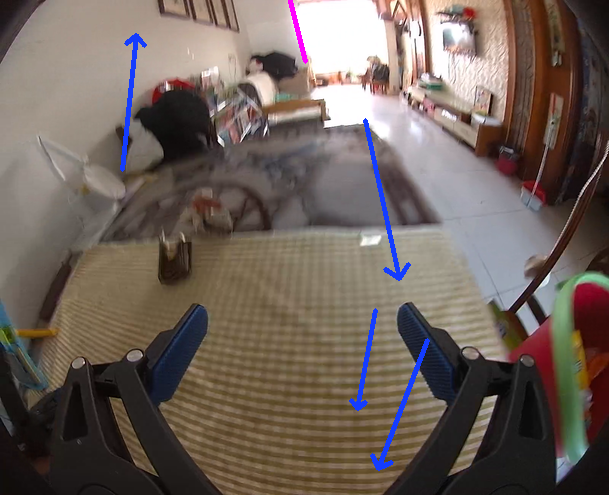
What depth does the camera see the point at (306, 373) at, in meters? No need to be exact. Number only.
0.2
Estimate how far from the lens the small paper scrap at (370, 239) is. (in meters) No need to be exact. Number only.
0.3
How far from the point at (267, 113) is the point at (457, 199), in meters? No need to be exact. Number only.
1.7
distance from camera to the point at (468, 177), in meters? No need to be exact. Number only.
1.6
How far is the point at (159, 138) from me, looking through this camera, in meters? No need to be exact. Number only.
0.7
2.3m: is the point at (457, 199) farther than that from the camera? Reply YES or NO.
NO
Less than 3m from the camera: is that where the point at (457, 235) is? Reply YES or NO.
YES
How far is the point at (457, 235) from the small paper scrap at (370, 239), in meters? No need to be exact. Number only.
1.3
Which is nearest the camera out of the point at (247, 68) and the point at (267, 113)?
point at (267, 113)
